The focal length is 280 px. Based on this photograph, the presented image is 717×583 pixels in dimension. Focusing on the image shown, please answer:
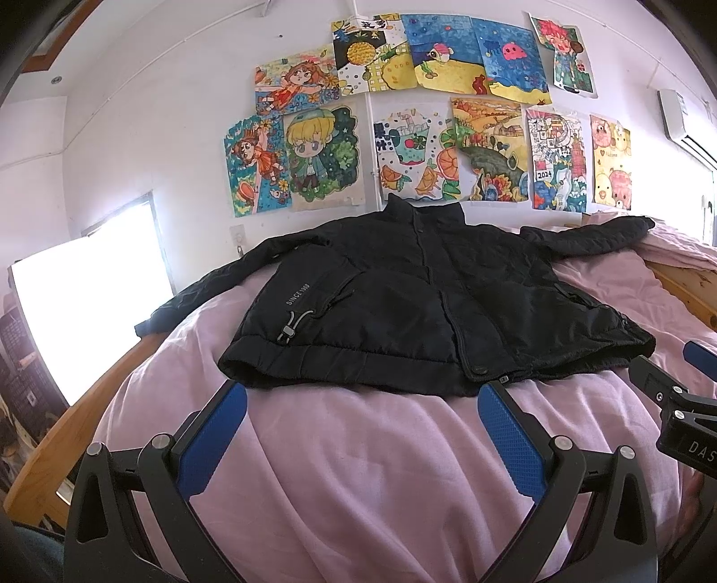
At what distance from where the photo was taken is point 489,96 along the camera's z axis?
0.635 metres

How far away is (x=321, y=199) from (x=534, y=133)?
78.4 cm

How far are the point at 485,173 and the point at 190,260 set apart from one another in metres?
1.211

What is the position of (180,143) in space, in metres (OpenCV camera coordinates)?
(-0.737, -0.653, 0.811)

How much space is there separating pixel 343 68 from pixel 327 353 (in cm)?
88.5

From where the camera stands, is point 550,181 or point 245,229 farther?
point 245,229

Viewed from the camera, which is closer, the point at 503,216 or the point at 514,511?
the point at 514,511

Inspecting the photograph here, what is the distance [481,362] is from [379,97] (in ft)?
2.775

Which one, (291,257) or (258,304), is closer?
(258,304)

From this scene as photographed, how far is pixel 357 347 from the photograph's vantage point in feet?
0.788

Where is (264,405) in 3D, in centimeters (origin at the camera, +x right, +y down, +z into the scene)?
(-7.7, 8.3, 20.0)

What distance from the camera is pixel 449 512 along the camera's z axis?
0.124m

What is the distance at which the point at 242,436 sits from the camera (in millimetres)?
165

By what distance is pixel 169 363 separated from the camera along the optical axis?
0.749 ft

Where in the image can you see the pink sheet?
(359,471)

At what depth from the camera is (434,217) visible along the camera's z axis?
0.708m

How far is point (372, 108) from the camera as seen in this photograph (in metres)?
0.716

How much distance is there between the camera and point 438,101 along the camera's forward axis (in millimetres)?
676
